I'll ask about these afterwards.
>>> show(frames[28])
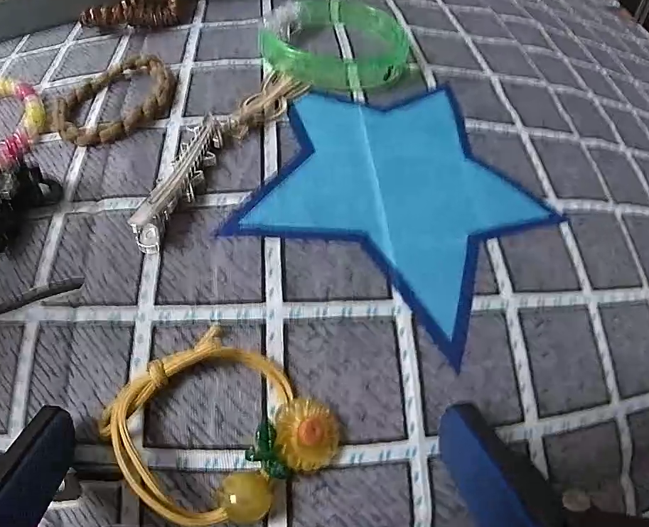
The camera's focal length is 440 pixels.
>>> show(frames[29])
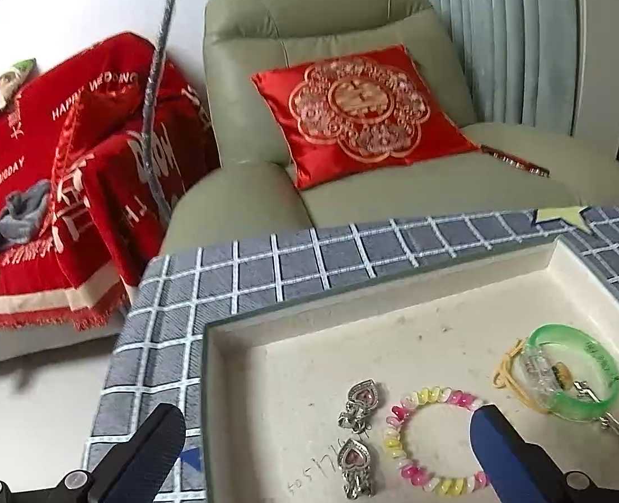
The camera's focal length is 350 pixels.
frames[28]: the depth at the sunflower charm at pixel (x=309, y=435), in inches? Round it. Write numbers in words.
four inches
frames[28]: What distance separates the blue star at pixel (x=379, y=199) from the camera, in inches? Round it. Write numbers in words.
six inches
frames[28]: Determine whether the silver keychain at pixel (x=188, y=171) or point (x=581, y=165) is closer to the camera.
the silver keychain at pixel (x=188, y=171)
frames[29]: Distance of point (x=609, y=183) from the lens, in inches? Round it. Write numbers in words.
twenty inches
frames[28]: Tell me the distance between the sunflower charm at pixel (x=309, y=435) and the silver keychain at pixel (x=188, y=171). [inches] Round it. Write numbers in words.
four inches
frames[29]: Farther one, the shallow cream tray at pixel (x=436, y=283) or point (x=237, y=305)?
point (x=237, y=305)
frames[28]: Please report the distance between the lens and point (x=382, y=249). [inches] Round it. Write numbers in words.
six inches
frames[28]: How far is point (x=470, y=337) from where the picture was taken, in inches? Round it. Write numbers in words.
five inches
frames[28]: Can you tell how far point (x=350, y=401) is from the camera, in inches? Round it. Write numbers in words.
five inches
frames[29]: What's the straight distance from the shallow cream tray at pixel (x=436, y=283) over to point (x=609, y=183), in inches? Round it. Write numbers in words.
twenty-four inches
